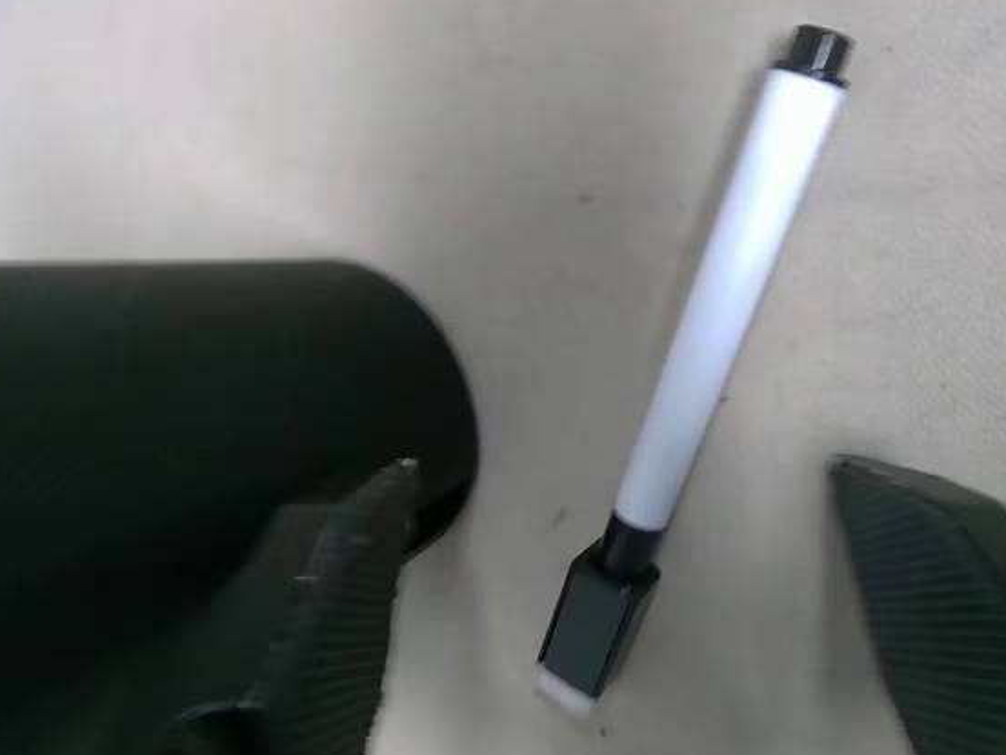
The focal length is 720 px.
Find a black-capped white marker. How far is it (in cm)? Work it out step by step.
Position in the image: (610, 581)
Edge pixels: (562, 704), (830, 31)
Apparent span = sqrt((830 - 562)^2 + (704 - 31)^2) = 724 px
Actual span ≈ 10.7 cm
Distance from the camera = focal length * actual span / apparent span = 720 * 10.7 / 724 = 10.6 cm
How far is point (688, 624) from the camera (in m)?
0.114
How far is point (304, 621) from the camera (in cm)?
6.4
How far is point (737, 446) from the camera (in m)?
0.104
